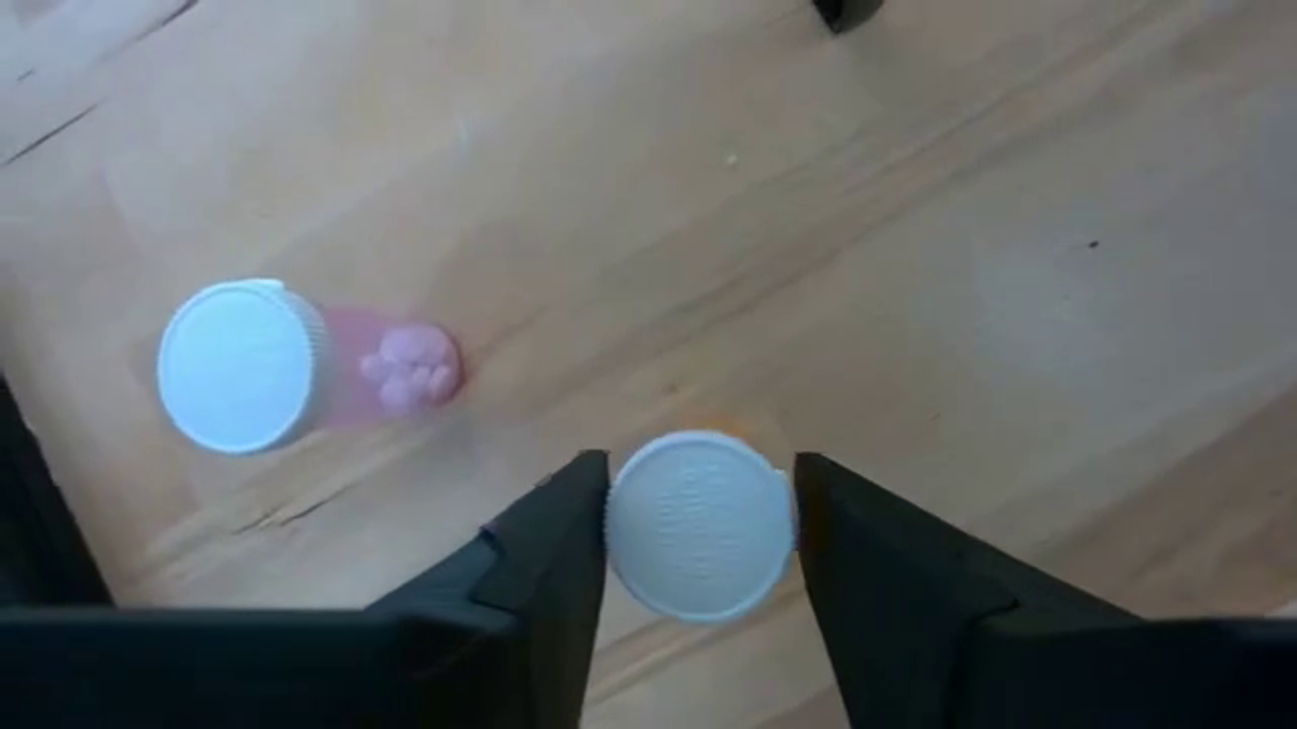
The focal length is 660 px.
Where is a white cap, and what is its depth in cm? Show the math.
Position in the image: (246, 337)
Opposite edges: (243, 280), (243, 452)
Apparent size = 452 − 280 = 172 px
Actual size ≈ 2.6 cm
Depth = focal length × actual size ÷ apparent size = 660 × 2.6 ÷ 172 = 10.0 cm
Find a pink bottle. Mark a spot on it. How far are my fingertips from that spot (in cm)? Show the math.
Where the fingertips would meet: pixel (713, 484), depth ≈ 11.0 cm
Pink bottle: pixel (286, 365), depth ≈ 9.9 cm
Forward = object depth − fingertip depth = 9.9 − 11.0 = -1.1 cm
Right of the fingertips ≈ -6.5 cm
Down from the fingertips ≈ -2.0 cm
Straight-line distance = √(forward² + right² + down²) = √((-1.1)² + (-6.5)² + (-2.0)²) = 6.9 cm
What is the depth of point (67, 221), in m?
0.173
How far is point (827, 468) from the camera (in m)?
0.097
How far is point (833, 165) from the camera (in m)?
0.149
